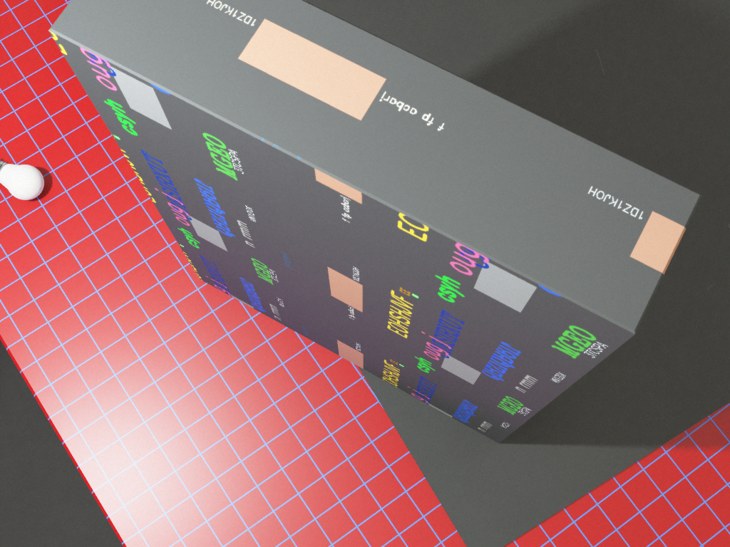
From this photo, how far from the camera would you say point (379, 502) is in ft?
1.806

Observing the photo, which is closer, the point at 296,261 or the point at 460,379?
the point at 296,261

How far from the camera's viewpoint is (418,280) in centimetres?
34.3

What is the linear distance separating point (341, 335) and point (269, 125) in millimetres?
233

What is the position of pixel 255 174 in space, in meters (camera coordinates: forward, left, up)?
(0.331, 0.040, 0.036)

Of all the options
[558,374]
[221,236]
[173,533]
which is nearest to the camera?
[558,374]

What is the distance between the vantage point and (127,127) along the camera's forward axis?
36.3 centimetres

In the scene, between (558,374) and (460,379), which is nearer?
(558,374)

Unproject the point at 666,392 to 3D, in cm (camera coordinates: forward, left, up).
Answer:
(56.8, -18.8, -7.4)

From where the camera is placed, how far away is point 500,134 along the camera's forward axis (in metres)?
0.295

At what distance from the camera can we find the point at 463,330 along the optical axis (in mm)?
373

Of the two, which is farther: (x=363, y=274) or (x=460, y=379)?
(x=460, y=379)

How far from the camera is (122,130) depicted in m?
0.371

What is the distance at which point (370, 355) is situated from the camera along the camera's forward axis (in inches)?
20.46

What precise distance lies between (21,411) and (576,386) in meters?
1.003

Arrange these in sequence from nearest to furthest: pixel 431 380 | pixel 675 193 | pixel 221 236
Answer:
1. pixel 675 193
2. pixel 221 236
3. pixel 431 380

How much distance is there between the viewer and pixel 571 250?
28.4 centimetres

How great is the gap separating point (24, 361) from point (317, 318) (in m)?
0.205

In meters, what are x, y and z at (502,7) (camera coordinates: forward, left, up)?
(0.648, -0.098, 0.190)

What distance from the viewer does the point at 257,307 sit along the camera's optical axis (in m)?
0.571

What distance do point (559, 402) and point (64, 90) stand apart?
39.5 centimetres

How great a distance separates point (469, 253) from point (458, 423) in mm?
292

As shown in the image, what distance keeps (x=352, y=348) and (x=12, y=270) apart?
236 mm
